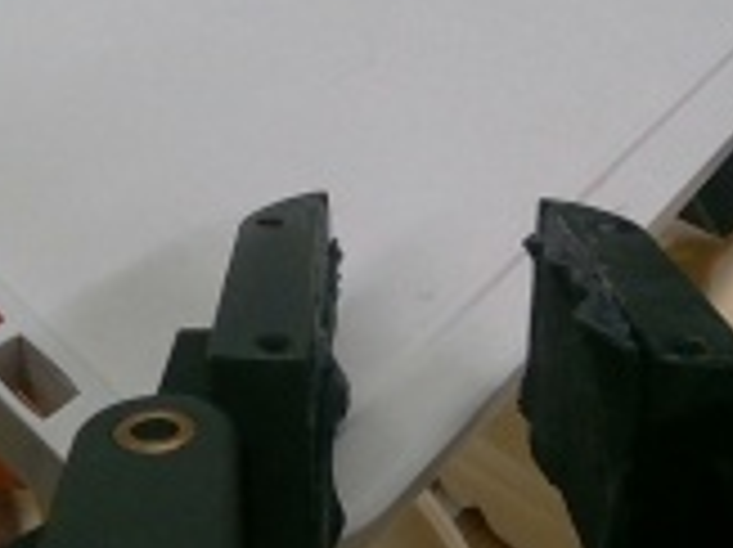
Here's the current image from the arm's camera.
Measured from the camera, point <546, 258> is 10 cm away.
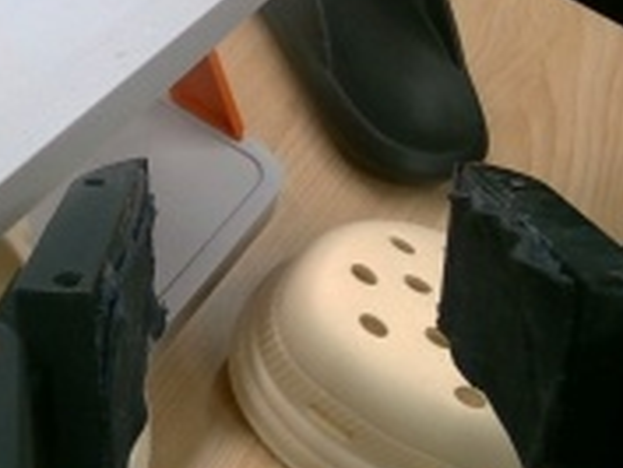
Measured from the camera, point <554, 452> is 8 cm away.
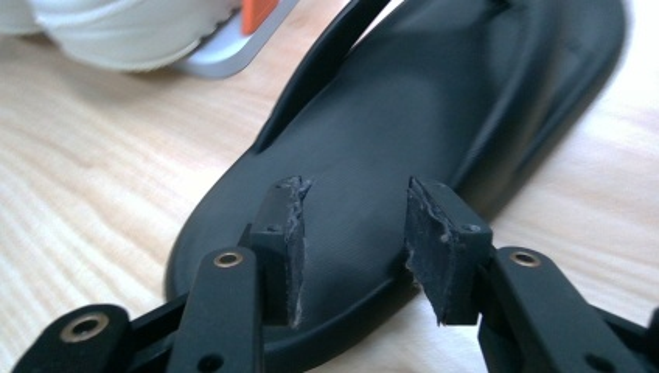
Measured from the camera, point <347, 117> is 16 cm away.
